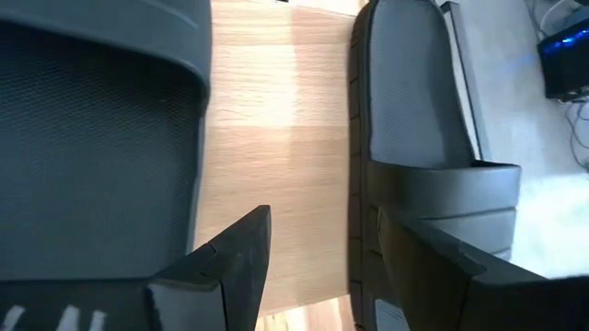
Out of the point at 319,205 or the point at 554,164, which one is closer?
the point at 319,205

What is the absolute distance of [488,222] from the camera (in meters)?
0.16

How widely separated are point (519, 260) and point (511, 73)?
127.5 centimetres

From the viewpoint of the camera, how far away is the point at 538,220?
1.93 metres

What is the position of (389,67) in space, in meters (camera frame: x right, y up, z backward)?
(0.059, 0.065, -0.194)

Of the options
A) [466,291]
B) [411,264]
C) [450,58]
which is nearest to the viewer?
[466,291]

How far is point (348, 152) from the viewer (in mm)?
198

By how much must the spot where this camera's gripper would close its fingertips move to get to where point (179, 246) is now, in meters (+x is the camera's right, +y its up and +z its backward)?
(-0.067, -0.019, -0.031)

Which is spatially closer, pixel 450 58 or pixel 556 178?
pixel 450 58

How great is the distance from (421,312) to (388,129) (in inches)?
5.02

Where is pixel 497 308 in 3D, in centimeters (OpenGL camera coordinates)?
(3.4, -2.4, -5.1)

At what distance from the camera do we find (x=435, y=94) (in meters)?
0.21

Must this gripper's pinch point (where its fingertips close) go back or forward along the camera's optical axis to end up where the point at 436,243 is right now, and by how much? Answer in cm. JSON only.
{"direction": "back", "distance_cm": 3.6}

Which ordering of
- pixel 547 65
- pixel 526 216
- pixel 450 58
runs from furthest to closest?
1. pixel 547 65
2. pixel 526 216
3. pixel 450 58

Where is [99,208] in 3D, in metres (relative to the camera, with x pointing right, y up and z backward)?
(-0.088, -0.018, -0.130)

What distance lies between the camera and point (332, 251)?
0.603 ft

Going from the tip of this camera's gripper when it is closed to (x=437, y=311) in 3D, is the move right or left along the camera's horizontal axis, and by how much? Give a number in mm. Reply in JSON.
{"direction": "right", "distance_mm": 21}

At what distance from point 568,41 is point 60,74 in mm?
2969

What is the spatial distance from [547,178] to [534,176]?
0.15 meters

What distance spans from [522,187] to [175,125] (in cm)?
233.7

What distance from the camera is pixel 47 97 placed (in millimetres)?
125

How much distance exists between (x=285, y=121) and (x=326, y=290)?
0.345ft

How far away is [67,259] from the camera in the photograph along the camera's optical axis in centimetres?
12.2

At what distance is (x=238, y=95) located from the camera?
0.580 feet

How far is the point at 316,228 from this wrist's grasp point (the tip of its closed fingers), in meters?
0.07

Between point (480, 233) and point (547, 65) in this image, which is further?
point (547, 65)

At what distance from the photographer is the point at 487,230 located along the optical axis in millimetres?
157
